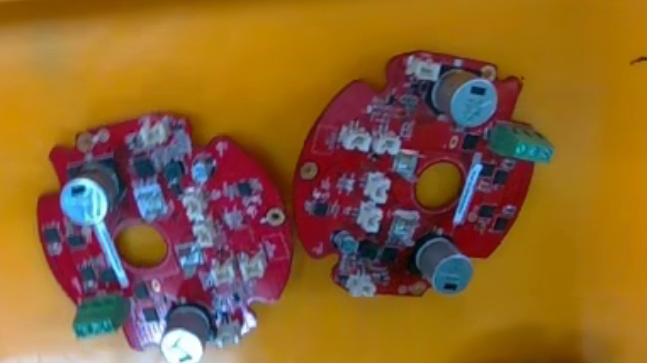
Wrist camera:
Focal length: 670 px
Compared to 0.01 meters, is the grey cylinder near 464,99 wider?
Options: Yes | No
Yes
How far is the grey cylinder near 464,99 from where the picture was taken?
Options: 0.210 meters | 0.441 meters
0.210 meters
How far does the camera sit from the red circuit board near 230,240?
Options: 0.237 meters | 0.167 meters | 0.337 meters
0.237 meters
